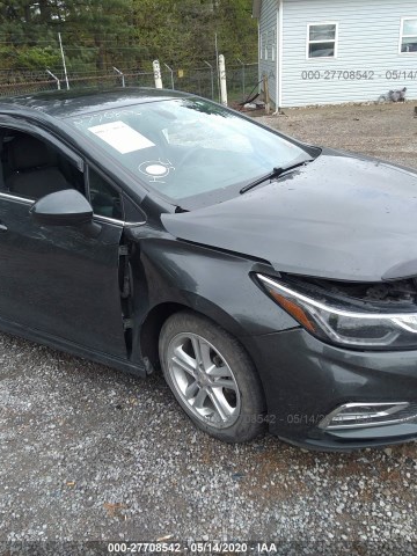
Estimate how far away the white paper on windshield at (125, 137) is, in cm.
281.4
